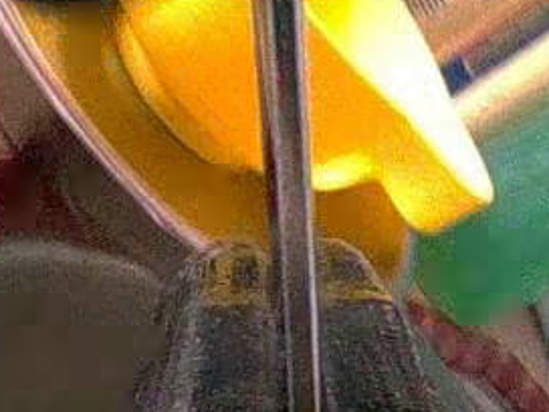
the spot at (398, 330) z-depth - 73 mm
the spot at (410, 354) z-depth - 70 mm
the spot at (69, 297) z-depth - 202 mm
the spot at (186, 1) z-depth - 186 mm
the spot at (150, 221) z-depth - 150 mm
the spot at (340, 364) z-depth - 69 mm
